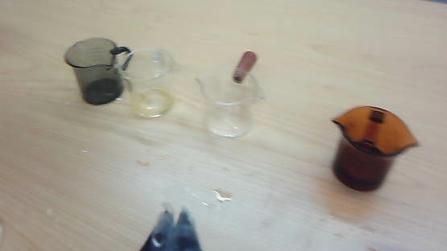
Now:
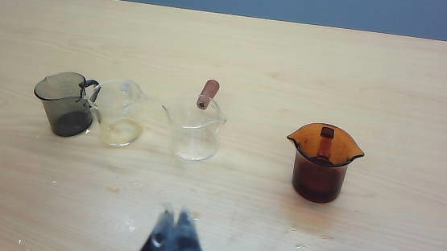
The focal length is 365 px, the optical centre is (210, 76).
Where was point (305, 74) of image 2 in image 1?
[351, 47]
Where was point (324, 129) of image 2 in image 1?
[374, 113]
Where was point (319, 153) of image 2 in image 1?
[366, 138]
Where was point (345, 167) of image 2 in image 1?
[394, 156]
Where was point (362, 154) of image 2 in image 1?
[416, 142]
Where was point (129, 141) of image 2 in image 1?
[160, 113]
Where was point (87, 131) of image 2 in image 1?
[118, 100]
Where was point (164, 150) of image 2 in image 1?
[196, 123]
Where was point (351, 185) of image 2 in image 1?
[398, 174]
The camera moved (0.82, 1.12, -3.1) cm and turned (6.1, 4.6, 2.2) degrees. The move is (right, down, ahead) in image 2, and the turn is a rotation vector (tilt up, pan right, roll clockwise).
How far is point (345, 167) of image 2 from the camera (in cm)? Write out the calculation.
In image 1: (394, 156)
Lens distortion: small
With the camera's turn undone = (394, 156) rotated by (-6.1, -4.6, -2.2) degrees = (367, 187)
Disparity in x = 367 - 345 = 22 px
Pixels from centre = 367 - 210 = 157 px
Depth = (focal length · move right - pixels from centre · move ahead) / disparity = (365 · 0.82 - 157 · (-3.1)) / 22 = (299.3 - (-486.7)) / 22 = 786 / 22 = 35.7 cm
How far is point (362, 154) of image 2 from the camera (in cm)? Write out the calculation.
In image 1: (416, 142)
Lens distortion: small
With the camera's turn undone = (416, 142) rotated by (-6.1, -4.6, -2.2) degrees = (386, 172)
Disparity in x = 386 - 362 = 24 px
Pixels from centre = 386 - 210 = 176 px
Depth = (focal length · move right - pixels from centre · move ahead) / disparity = (365 · 0.82 - 176 · (-3.1)) / 24 = (299.3 - (-545.6)) / 24 = 844.9 / 24 = 35.2 cm
